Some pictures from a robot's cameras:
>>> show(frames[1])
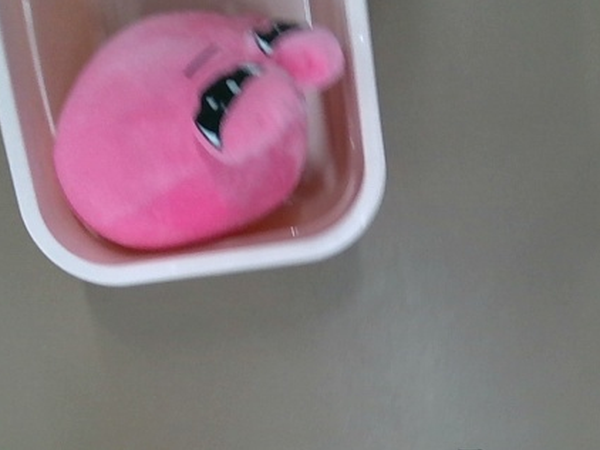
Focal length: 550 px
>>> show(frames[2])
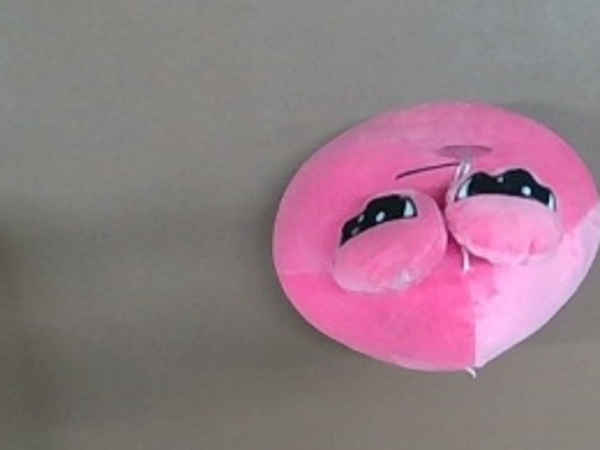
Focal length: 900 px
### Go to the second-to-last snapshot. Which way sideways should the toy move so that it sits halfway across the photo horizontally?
Right.

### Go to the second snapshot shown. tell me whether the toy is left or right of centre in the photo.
Right.

